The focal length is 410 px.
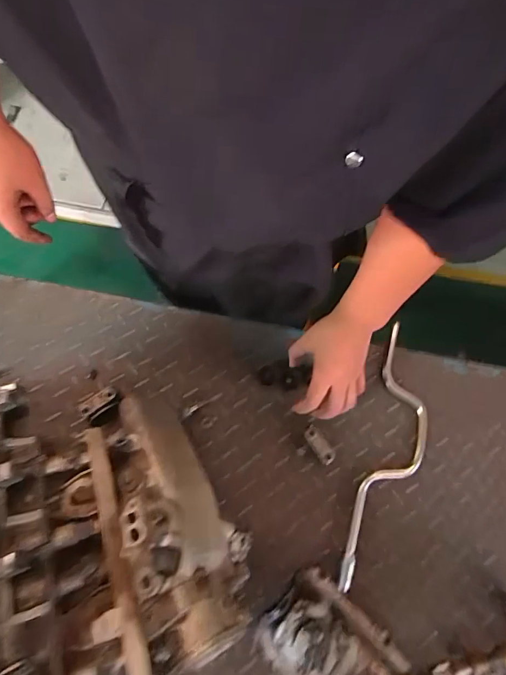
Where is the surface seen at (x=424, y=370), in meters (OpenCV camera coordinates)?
(0.302, 0.057, 0.713)

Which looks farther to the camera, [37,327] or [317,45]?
[37,327]

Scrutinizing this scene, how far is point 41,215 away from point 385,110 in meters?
0.467

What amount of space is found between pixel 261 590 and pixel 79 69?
2.091 feet

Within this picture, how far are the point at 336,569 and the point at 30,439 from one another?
0.453m

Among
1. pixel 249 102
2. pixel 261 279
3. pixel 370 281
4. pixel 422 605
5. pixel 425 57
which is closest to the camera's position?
pixel 425 57

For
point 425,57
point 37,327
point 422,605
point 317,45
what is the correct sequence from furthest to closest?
point 37,327 → point 422,605 → point 317,45 → point 425,57

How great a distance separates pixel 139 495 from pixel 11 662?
6.46 inches

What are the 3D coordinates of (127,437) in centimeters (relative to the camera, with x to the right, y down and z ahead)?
(-15.7, 12.6, 51.9)

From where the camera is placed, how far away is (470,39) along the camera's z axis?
0.507ft

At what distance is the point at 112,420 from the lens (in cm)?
65.1

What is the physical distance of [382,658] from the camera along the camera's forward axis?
1.804 ft

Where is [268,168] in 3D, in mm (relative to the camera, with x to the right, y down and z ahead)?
(9, -97, 231)

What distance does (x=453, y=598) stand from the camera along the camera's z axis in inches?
23.89

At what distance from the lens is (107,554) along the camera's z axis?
0.488 m

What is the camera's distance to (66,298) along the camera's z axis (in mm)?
692

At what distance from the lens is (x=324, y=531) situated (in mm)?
616

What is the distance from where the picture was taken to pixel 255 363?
66.6 cm

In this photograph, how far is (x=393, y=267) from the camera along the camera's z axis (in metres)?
0.450

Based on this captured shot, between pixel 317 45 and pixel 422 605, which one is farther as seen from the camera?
pixel 422 605

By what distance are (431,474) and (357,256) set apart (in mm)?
372

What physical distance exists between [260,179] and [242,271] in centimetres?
27.0

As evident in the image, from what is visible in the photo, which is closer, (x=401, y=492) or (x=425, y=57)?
(x=425, y=57)
